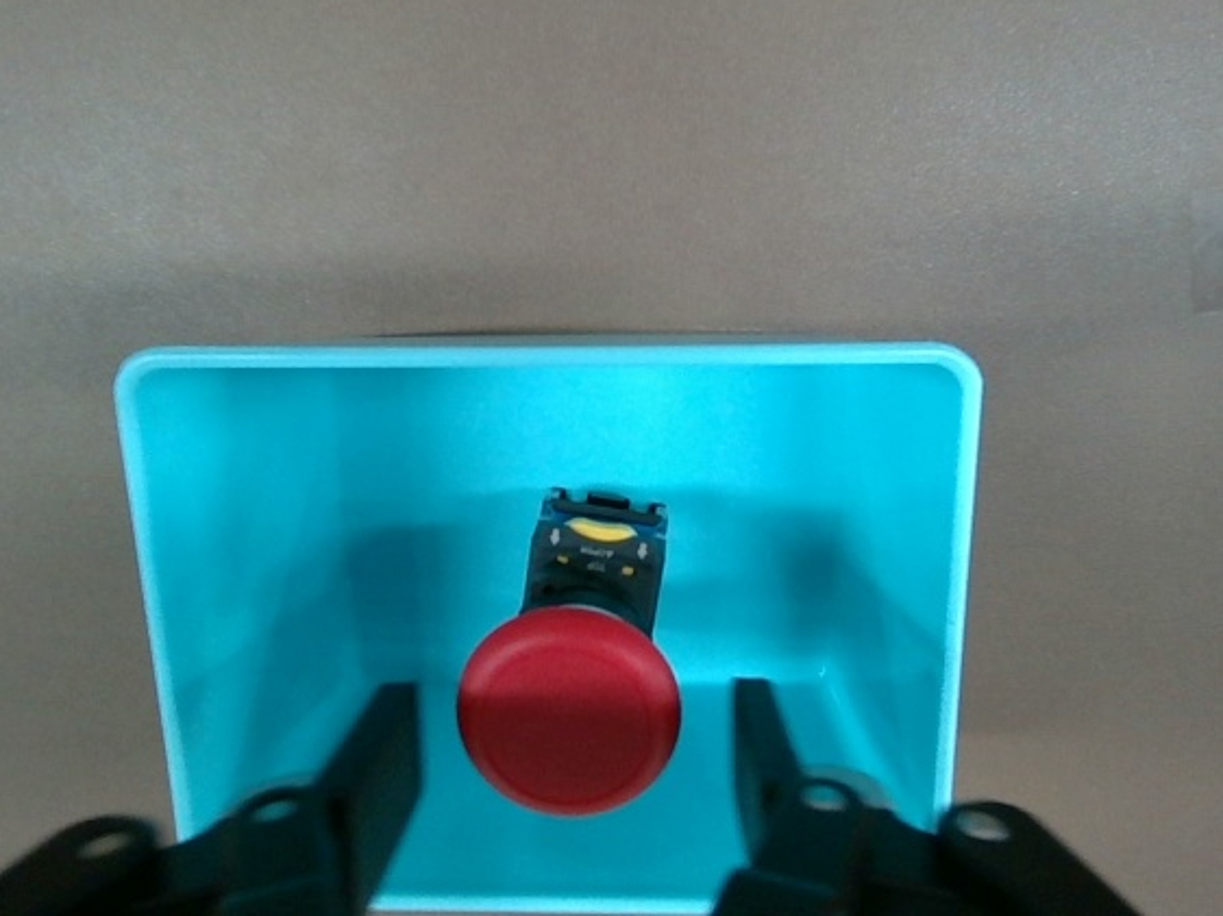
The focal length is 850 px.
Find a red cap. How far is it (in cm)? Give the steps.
Position in the image: (566, 697)
Opposite edges: (458, 711), (677, 711)
Apparent span = 677 - 458 = 219 px
Actual span ≈ 3.7 cm
Depth = focal length · actual span / apparent span = 850 · 3.7 / 219 = 14.4 cm
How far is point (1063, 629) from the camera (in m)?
0.218
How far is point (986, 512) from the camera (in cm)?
21.2
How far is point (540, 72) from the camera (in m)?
0.194
